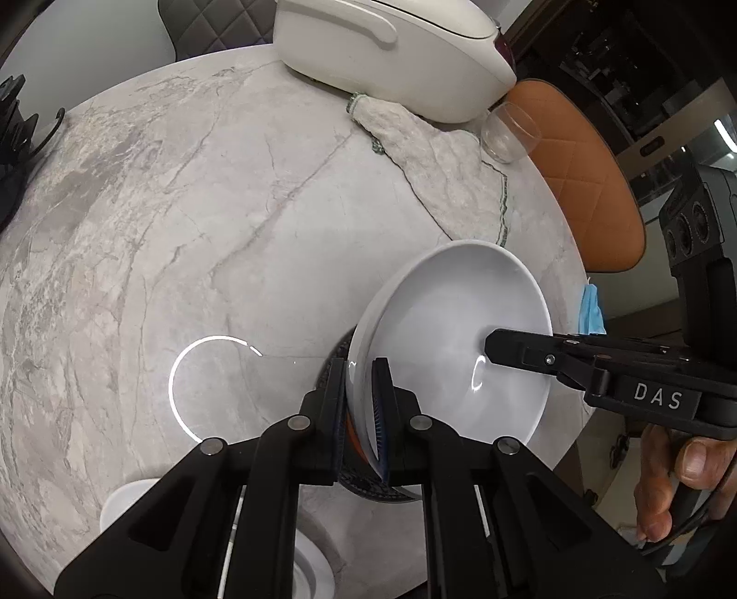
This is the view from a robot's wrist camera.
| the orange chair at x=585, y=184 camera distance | 442 mm |
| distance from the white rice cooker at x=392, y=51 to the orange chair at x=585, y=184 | 509 mm |
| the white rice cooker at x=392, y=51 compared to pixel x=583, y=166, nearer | the white rice cooker at x=392, y=51 |
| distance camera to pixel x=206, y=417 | 188 mm |
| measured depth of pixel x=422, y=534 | 209 mm |
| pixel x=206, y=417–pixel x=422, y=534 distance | 232 mm |
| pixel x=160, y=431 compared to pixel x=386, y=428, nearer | pixel x=386, y=428 |
